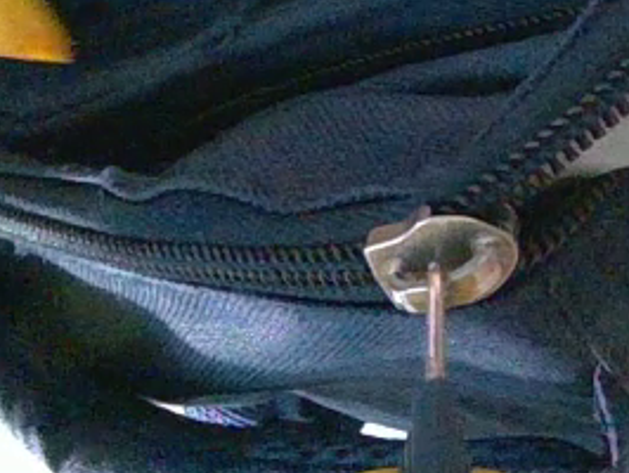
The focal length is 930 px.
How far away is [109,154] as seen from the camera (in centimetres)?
13.8

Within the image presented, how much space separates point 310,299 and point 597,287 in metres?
0.037

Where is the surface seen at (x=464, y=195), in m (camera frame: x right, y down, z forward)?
(0.014, -0.004, 0.086)

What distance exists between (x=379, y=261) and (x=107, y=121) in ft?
0.207

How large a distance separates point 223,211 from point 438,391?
32 millimetres

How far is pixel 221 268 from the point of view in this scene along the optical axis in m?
0.100

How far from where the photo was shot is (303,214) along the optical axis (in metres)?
0.096

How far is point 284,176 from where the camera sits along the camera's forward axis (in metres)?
0.098

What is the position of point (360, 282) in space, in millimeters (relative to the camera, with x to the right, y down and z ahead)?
(5, 5, 93)

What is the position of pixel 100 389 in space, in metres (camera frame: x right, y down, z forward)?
(-0.029, 0.021, 0.132)

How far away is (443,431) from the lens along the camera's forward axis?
0.264 ft

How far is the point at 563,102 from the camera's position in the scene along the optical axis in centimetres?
8.3

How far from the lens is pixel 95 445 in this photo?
5.07 inches

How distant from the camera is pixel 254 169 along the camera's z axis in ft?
0.331

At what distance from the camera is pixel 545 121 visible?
8.4cm
